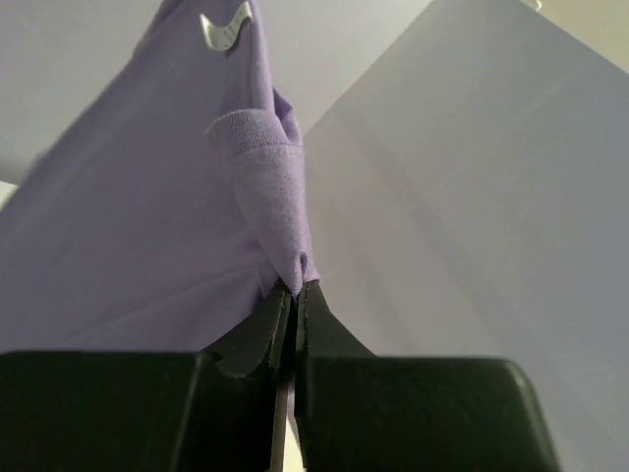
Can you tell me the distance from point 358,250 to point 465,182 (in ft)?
0.91

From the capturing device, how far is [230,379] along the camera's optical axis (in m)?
0.04

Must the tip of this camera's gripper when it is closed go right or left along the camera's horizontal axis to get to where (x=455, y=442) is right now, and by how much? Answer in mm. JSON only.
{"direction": "right", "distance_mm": 17}

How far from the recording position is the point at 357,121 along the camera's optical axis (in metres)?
0.97

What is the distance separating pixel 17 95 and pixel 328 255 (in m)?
0.70

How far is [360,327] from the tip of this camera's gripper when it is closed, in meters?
0.75

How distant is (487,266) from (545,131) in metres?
0.27

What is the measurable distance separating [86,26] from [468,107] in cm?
74.0

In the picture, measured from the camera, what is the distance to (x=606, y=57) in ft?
2.21

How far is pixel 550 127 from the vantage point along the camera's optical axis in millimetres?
701

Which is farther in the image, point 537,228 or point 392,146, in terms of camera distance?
point 392,146

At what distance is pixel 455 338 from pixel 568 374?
18.7 cm

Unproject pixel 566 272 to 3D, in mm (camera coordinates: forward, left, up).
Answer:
(647, -428, -53)

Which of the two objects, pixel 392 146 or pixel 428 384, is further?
pixel 392 146

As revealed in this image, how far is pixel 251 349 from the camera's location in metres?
0.08

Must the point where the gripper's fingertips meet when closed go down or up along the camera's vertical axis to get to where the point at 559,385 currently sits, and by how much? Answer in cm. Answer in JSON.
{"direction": "down", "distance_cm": 22.0}

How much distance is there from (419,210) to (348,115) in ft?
1.10

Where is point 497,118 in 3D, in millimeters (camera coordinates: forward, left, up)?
(761, -365, 246)

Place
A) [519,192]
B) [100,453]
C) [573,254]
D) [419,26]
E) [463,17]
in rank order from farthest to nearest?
[419,26] > [463,17] > [519,192] > [573,254] > [100,453]

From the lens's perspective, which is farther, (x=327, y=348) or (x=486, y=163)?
(x=486, y=163)

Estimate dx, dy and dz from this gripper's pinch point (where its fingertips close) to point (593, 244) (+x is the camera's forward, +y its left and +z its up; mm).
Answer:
(482, -468, 13)

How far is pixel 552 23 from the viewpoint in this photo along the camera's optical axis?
0.73 m

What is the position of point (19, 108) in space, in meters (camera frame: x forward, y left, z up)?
(0.720, 0.560, 0.252)

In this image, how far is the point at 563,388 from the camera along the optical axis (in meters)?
0.62

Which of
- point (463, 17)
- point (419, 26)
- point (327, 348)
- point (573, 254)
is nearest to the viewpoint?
point (327, 348)

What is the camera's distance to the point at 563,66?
70.5cm

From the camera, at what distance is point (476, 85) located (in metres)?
0.80
